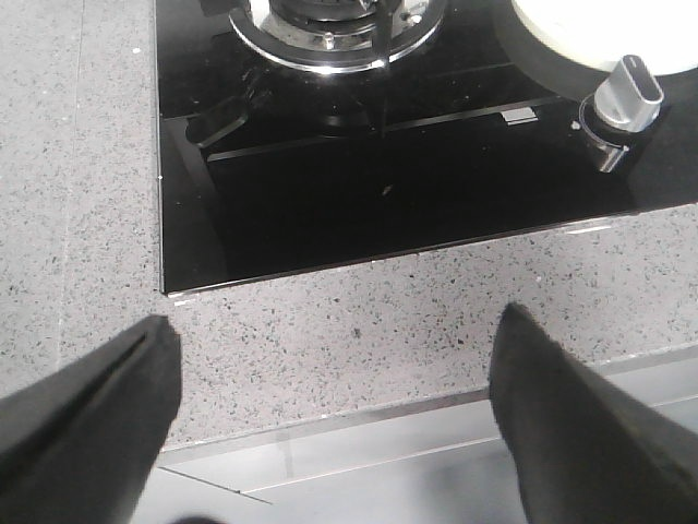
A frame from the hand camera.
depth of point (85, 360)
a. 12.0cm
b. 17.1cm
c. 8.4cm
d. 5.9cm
c
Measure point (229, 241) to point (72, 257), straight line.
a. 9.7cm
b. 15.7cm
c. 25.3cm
a
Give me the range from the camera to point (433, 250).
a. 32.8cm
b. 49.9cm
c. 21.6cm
a
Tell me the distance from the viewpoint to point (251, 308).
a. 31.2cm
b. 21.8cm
a
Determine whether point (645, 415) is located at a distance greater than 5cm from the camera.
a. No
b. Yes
b
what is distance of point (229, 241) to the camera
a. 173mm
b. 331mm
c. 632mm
b
